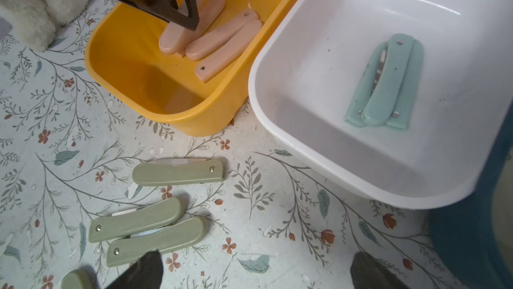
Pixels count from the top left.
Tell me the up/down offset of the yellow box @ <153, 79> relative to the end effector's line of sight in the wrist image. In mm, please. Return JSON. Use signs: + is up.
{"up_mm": 48}
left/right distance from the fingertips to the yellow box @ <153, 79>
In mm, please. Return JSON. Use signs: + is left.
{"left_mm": 136}
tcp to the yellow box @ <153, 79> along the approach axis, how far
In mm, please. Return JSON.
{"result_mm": 206}
